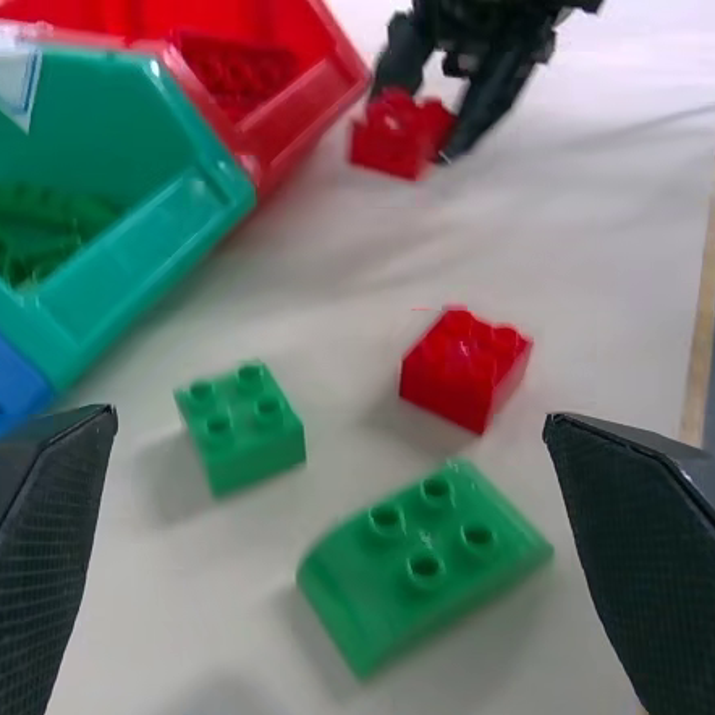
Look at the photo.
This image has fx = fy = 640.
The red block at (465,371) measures 3.4 centimetres across.
